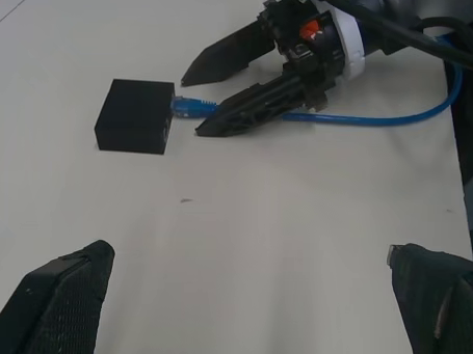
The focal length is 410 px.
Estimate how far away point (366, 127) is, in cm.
28.3
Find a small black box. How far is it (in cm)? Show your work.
Position in the image: (136, 112)
Opposite edges: (100, 113), (170, 118)
Size in pixels = sqrt((170 - 100)^2 + (118 - 113)^2) = 70 px
True size ≈ 4.5 cm
Distance = focal length * true size / size in pixels = 410 * 4.5 / 70 = 26.4 cm
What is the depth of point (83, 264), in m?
0.086
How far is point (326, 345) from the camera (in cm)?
19.1
